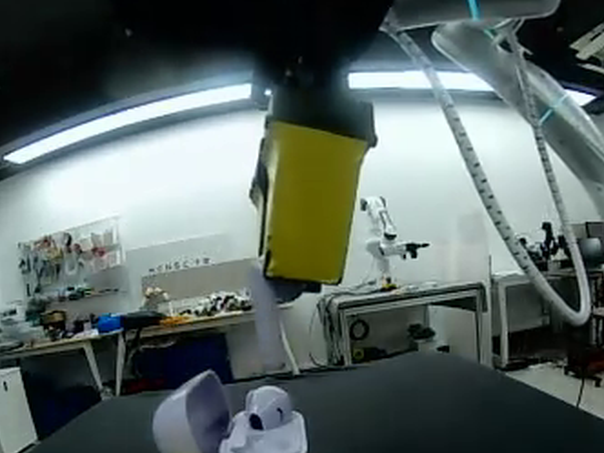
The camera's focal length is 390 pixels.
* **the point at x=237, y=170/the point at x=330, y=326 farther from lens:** the point at x=237, y=170
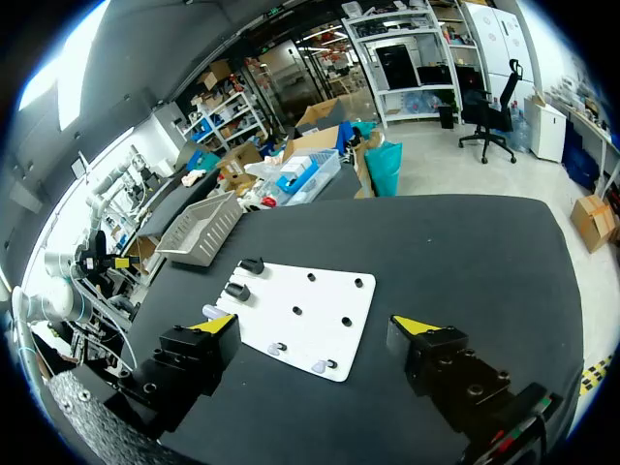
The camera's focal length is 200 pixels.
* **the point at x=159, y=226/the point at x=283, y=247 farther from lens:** the point at x=159, y=226
